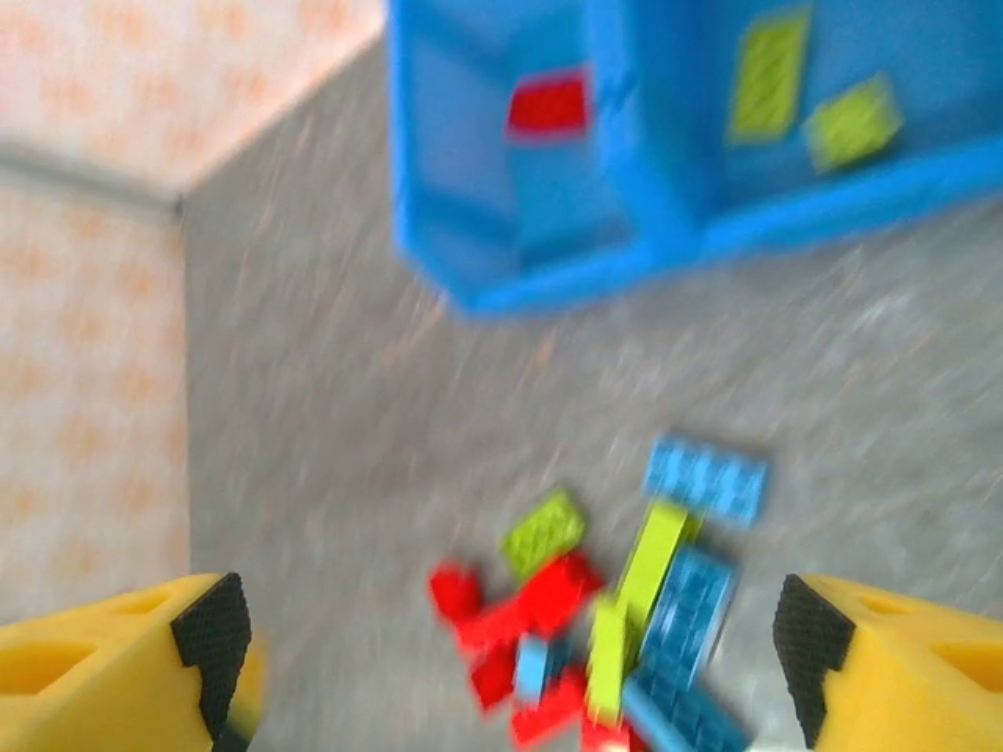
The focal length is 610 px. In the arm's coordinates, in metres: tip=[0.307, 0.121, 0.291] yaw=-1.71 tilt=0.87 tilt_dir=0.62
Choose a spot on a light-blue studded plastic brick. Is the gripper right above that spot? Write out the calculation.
Light-blue studded plastic brick: pixel (715, 481)
Spot straight below the gripper: (856, 495)
Gap right in the image ≈ -0.065 m
Gap up in the image ≈ 0.006 m
Image right, in the arm's axes = (cos(yaw), sin(yaw)) = (cos(-1.71), sin(-1.71)) = (-0.139, -0.990)
Image up, in the arm's axes = (-sin(yaw), cos(yaw)) = (0.990, -0.139)
Move = gap right * image right + gap up * image up = -0.065 * (-0.139, -0.990) + 0.006 * (0.990, -0.139) = (0.015, 0.064) m
Goal = tip + move = (0.307, 0.121) + (0.015, 0.064) = (0.322, 0.185) m
Distance to move = sqrt(0.015^2 + 0.064^2) = 0.066 m
Lined up (within 0.02 m)? 0.066 >= 0.02, so no
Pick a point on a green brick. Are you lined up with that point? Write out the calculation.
Green brick: pixel (552, 528)
Spot straight below the gripper: (856, 495)
Gap right in the image ≈ -0.180 m
Gap up in the image ≈ -0.027 m
Image right, in the arm's axes = (cos(yaw), sin(yaw)) = (cos(-1.71), sin(-1.71)) = (-0.139, -0.990)
Image up, in the arm's axes = (-sin(yaw), cos(yaw)) = (0.990, -0.139)
Move = gap right * image right + gap up * image up = -0.180 * (-0.139, -0.990) + (-0.027) * (0.990, -0.139) = (-0.002, 0.182) m
Goal = tip + move = (0.307, 0.121) + (-0.002, 0.182) = (0.305, 0.303) m
Distance to move = sqrt((-0.002)^2 + 0.182^2) = 0.182 m
Lined up (within 0.02 m)? 0.182 >= 0.02, so no
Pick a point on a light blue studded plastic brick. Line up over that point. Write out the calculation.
Light blue studded plastic brick: pixel (698, 588)
Spot straight below the gripper: (856, 495)
Gap right in the image ≈ -0.078 m
Gap up in the image ≈ -0.052 m
Image right, in the arm's axes = (cos(yaw), sin(yaw)) = (cos(-1.71), sin(-1.71)) = (-0.139, -0.990)
Image up, in the arm's axes = (-sin(yaw), cos(yaw)) = (0.990, -0.139)
Move = gap right * image right + gap up * image up = -0.078 * (-0.139, -0.990) + (-0.052) * (0.990, -0.139) = (-0.041, 0.084) m
Goal = tip + move = (0.307, 0.121) + (-0.041, 0.084) = (0.266, 0.205) m
Distance to move = sqrt((-0.041)^2 + 0.084^2) = 0.093 m
Lined up before the move (within 0.02 m)? 0.093 >= 0.02, so no
